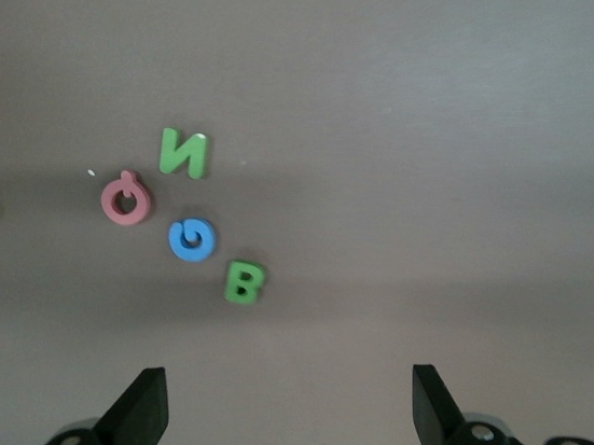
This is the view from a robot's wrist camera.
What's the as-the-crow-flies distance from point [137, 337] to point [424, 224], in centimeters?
23.4 cm

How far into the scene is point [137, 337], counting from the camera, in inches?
12.9 in

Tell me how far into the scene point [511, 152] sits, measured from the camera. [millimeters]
283 mm

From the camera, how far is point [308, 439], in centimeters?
33.8 cm

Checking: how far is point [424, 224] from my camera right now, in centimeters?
29.7 cm

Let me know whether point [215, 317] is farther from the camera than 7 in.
yes

